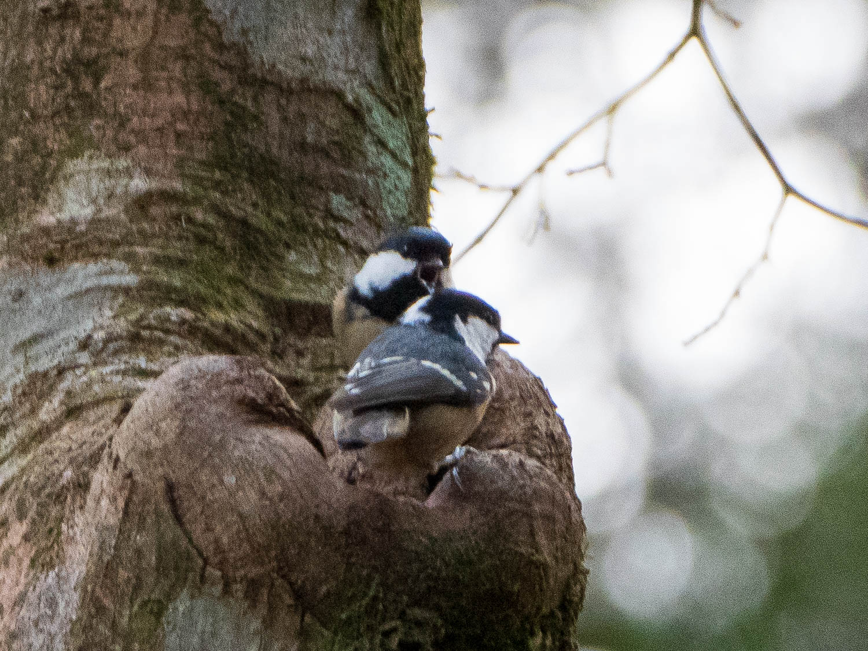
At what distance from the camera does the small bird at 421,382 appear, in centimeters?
57.4 cm
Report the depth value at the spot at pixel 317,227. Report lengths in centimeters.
62.4 cm
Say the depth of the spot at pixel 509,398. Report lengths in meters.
0.594 m
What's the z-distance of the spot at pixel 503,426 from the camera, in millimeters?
586 mm
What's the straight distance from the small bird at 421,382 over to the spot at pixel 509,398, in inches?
1.6 in
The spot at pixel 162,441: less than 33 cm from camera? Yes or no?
no
